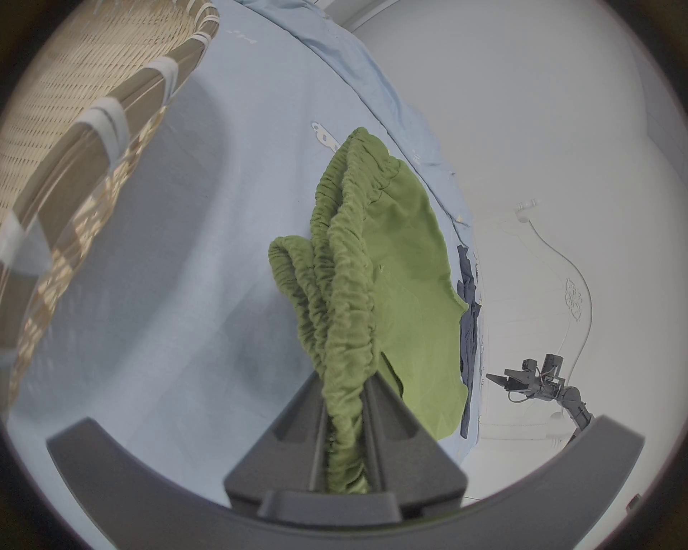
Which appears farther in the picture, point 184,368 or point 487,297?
point 487,297

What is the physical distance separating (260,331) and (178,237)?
7.3cm

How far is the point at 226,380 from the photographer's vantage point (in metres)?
0.086

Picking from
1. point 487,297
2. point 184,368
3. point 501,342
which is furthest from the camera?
point 487,297

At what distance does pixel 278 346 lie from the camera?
114 mm

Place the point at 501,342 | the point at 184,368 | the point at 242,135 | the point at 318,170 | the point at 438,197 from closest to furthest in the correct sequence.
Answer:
the point at 184,368 < the point at 242,135 < the point at 318,170 < the point at 438,197 < the point at 501,342

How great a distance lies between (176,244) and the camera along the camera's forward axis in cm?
7.9

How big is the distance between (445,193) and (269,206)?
2.124 ft

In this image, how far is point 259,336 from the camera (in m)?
0.106

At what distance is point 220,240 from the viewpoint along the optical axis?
98 mm

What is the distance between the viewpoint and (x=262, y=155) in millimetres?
128

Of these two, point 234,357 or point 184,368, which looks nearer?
point 184,368

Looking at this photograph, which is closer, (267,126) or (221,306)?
(221,306)

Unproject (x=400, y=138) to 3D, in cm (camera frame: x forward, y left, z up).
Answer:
(39.7, -14.5, 35.1)

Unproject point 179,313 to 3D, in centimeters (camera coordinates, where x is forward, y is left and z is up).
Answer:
(7.6, 8.6, -2.0)

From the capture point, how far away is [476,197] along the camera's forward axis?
1.233 m

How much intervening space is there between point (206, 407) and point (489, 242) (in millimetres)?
1439

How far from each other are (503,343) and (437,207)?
2.672 ft

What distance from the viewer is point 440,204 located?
0.581 metres

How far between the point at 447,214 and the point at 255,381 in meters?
0.772

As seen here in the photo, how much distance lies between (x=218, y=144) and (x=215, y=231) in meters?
0.071

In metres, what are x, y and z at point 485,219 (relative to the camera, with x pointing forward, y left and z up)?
(1.094, -1.018, 0.399)

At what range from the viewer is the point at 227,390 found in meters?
0.084
